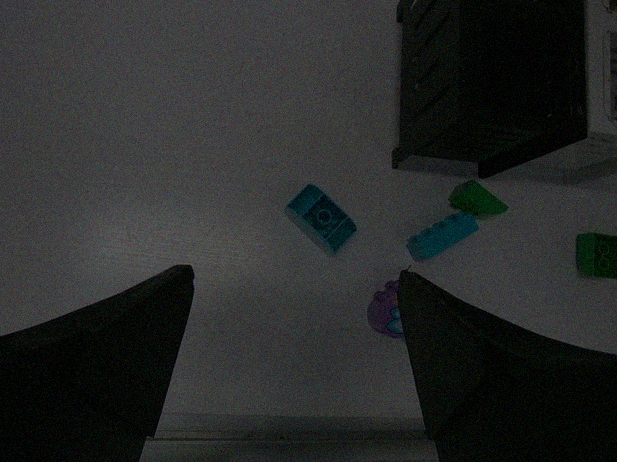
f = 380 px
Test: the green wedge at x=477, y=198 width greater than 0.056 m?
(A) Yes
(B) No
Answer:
B
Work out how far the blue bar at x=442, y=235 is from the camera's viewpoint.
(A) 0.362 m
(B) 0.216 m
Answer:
A
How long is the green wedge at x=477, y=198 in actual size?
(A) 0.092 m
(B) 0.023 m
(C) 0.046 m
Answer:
C
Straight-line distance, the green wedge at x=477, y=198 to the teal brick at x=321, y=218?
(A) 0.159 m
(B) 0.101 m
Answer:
A
